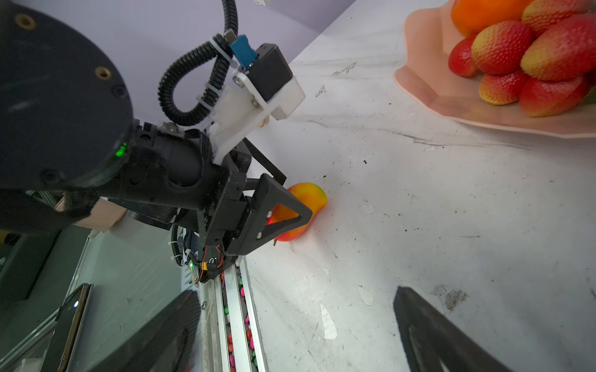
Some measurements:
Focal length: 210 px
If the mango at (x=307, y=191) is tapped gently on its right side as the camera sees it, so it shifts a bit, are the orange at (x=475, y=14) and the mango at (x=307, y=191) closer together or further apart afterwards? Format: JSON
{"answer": "further apart"}
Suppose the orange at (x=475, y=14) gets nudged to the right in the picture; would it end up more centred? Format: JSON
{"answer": "no"}
